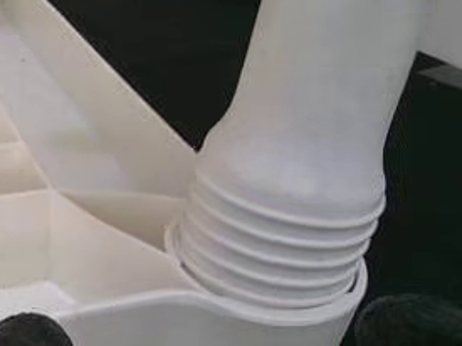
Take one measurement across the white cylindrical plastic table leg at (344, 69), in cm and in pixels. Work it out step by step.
Actual size ≈ 3.9 cm
Opposite edges: (254, 37), (401, 90)
Apparent size = sqrt((401 - 254)^2 + (90 - 37)^2) = 156 px
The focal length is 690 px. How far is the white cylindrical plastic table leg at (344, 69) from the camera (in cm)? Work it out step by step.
Depth = focal length * actual size / apparent size = 690 * 3.9 / 156 = 17.2 cm
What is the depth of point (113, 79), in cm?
30.1
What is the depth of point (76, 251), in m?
0.218
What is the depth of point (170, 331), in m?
0.189
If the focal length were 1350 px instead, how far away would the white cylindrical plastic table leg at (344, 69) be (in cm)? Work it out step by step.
Depth = focal length * actual size / apparent size = 1350 * 3.9 / 156 = 33.8 cm
